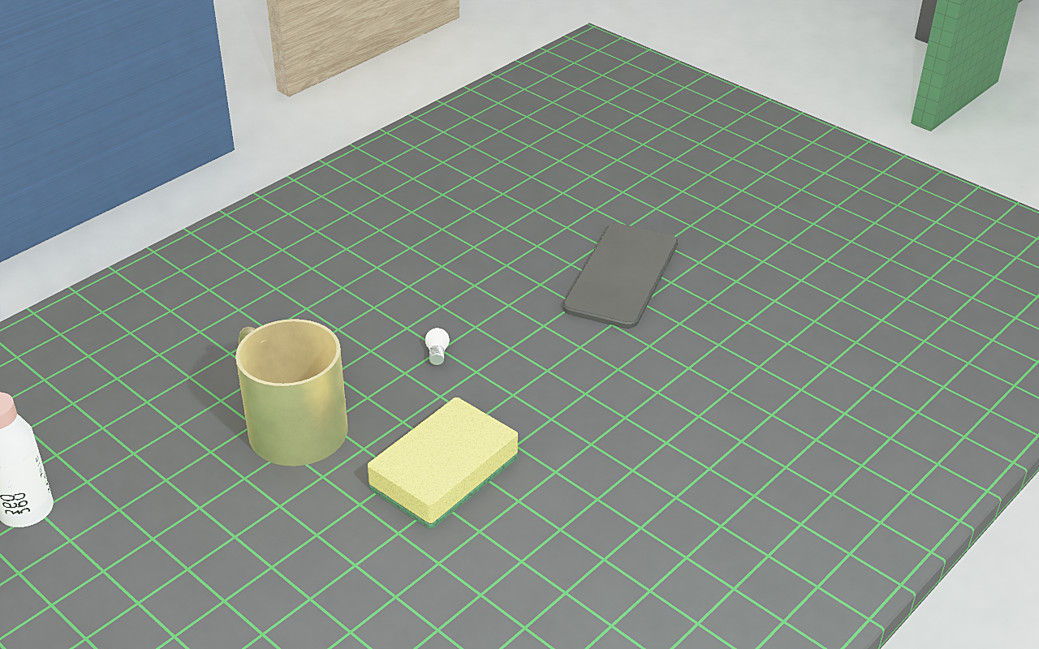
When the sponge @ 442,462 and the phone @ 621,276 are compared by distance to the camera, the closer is the sponge.
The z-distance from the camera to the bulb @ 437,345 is 1.28 metres.
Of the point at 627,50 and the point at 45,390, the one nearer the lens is the point at 45,390.
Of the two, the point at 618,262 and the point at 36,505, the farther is the point at 618,262.
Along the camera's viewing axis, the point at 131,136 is 2.65 metres out.
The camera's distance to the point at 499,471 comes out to 1.17 metres.
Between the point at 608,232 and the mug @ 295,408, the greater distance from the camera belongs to the point at 608,232.
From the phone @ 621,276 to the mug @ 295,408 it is 0.40 metres.
